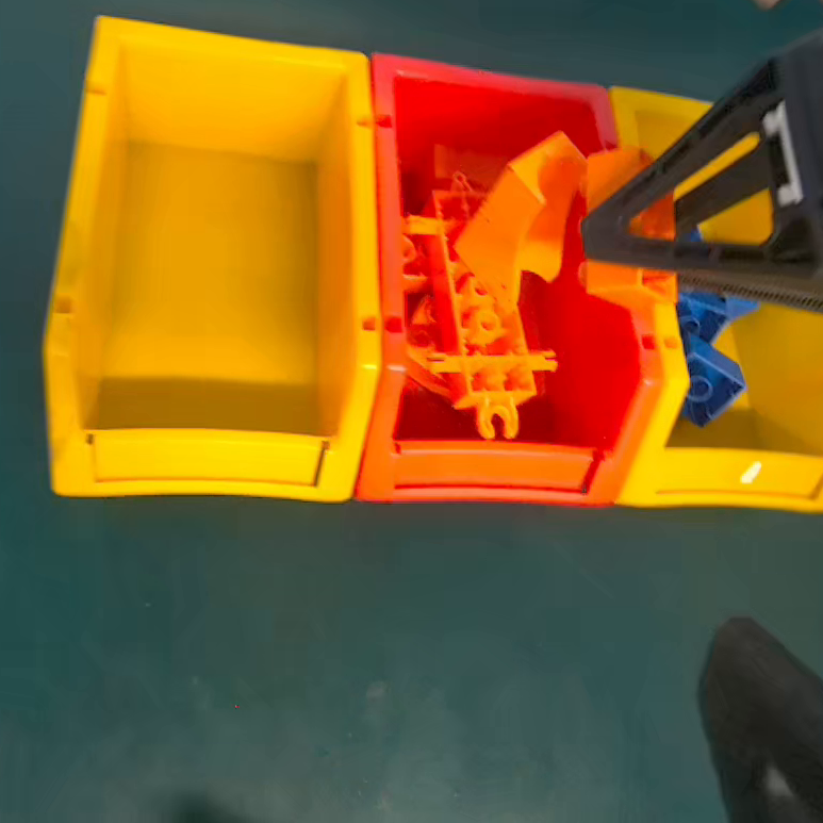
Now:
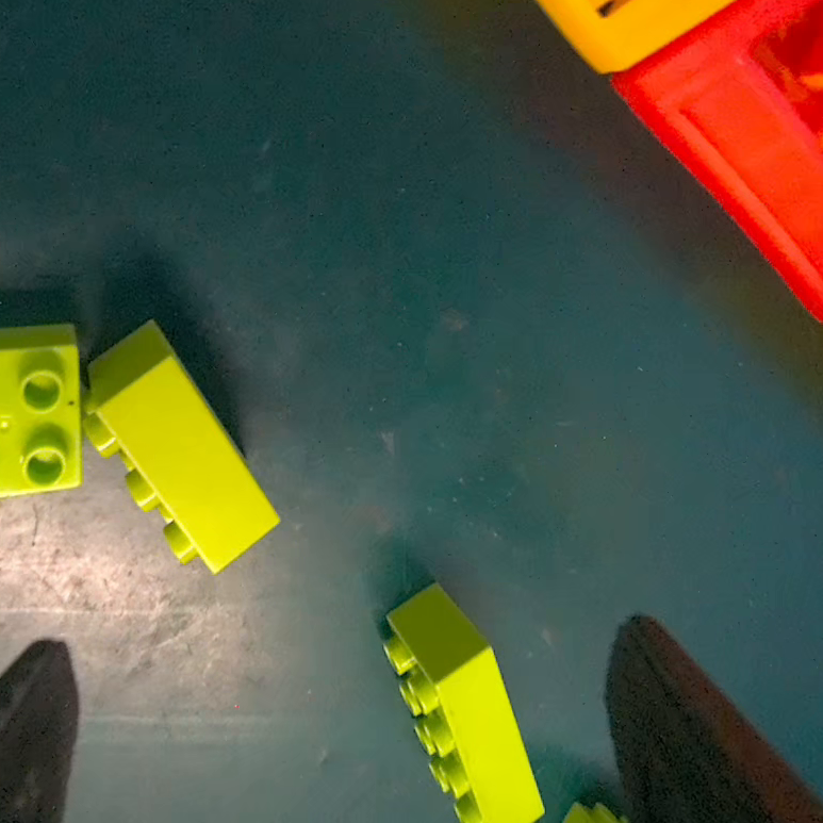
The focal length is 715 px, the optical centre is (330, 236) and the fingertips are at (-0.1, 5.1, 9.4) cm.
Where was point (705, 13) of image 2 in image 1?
[358, 448]
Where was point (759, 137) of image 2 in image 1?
[448, 466]
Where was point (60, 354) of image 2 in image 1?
out of view
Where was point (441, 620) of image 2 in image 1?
out of view
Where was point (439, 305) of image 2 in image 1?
[358, 688]
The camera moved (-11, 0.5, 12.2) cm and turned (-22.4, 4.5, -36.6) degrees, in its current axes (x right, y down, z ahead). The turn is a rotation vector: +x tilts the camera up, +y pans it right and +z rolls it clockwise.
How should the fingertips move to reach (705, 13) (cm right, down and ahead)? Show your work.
Same point in image 1: (358, 448)
Lens distortion: small
Without the rotation = (358, 448) rotated by (22.4, -4.5, 36.6) degrees = (263, 139)
Parallax in x = 263 - 705 = -442 px
Pixels from centre = 263 - 330 = -67 px
Depth = (focal length * move right - pixels from centre * move ahead) / parallax = (715 * (-11) - (-67) * 12.2) / (-442) = (-7865 - (-817.4)) / (-442) = -7047.6 / (-442) = 15.9 cm
Right of the camera ~ 8.3 cm
Down from the camera ~ -4.6 cm
From the fingertips = (right, down, depth) - fingertips = (8.3, -4.6, 15.9) - (-0.1, 5.1, 9.4) = (8.4, -9.7, 6.5) cm
Between the fingers? no
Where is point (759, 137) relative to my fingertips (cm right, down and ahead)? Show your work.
Same point in image 1: (448, 466)
Lens distortion: small
Without the rotation = (448, 466) rotated by (22.4, -4.5, 36.6) degrees = (323, 202)
Parallax in x = 323 - 759 = -436 px
Pixels from centre = 323 - 330 = -7 px
Depth = (focal length * move right - pixels from centre * move ahead) / parallax = (715 * (-11) - (-7) * 12.2) / (-436) = (-7865 - (-85.4)) / (-436) = -7779.6 / (-436) = 17.8 cm
Right of the camera ~ 10.7 cm
Down from the camera ~ -2.3 cm
From the fingertips = (right, down, depth) - fingertips = (10.7, -2.3, 17.8) - (-0.1, 5.1, 9.4) = (10.8, -7.4, 8.4) cm
Between the fingers? no
